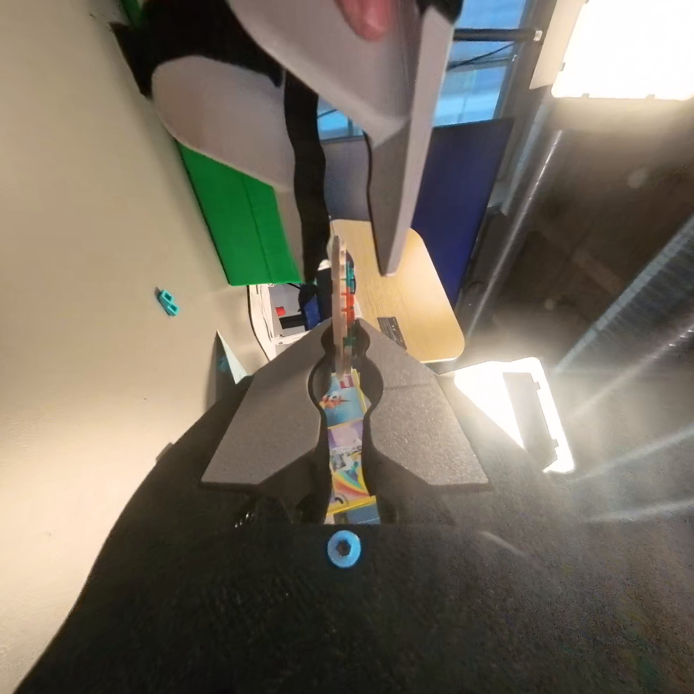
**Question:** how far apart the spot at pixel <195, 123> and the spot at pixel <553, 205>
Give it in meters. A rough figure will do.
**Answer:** 3.54 m

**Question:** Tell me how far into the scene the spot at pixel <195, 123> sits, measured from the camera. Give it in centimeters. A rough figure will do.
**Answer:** 10 cm

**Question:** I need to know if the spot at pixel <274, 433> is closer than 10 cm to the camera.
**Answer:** Yes

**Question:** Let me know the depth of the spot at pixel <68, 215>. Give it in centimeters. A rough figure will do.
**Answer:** 12 cm

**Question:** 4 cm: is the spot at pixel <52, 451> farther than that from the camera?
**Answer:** Yes

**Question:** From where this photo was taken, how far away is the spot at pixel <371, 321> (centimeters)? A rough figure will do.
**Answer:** 53 cm

